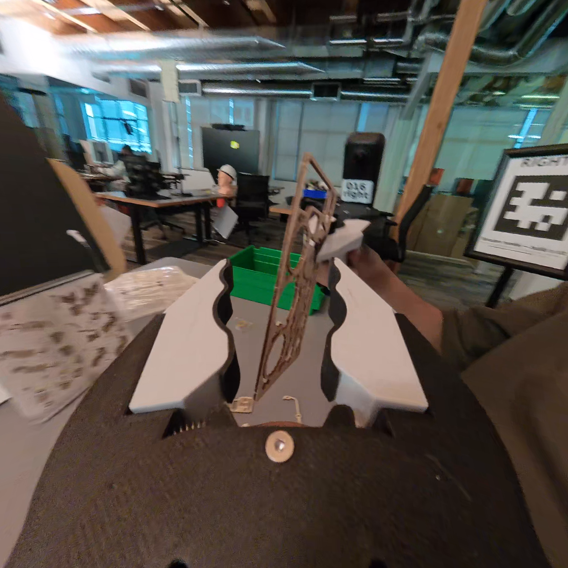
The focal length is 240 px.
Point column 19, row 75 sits 4674 millimeters from the camera.
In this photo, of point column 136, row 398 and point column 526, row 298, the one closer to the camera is point column 136, row 398.
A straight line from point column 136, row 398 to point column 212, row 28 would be 5941 millimeters long.
